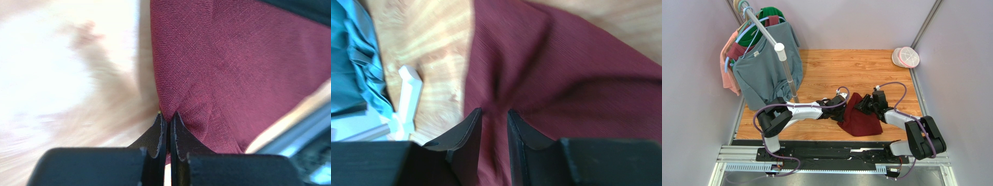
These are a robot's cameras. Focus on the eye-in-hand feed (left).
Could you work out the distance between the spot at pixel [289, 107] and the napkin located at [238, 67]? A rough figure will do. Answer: 108 millimetres
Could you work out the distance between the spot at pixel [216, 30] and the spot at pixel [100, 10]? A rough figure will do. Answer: 94 millimetres
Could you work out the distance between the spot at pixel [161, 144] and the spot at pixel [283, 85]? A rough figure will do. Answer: 189 millimetres
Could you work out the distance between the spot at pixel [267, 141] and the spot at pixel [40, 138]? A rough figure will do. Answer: 249 millimetres
